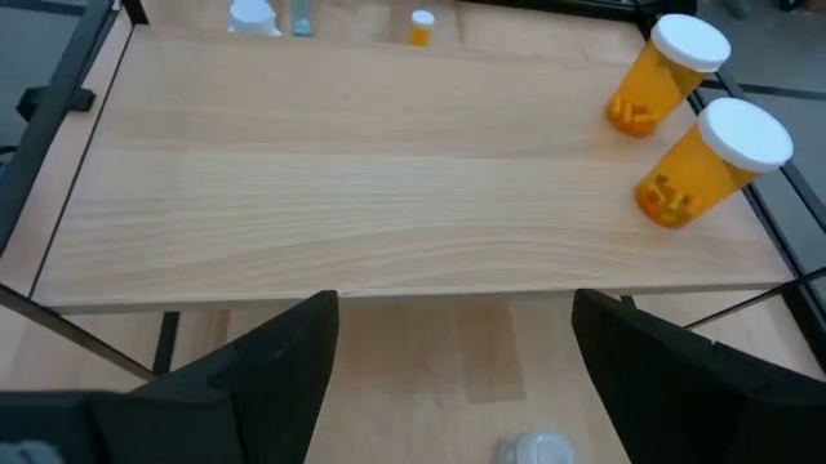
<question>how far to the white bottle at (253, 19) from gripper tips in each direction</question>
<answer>Should be 16.1 centimetres left, 10.7 centimetres up and 33.8 centimetres forward.</answer>
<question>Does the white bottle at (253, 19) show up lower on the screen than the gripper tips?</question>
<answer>No.</answer>
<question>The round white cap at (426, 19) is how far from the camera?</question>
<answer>The round white cap at (426, 19) sits about 46.9 centimetres away.</answer>
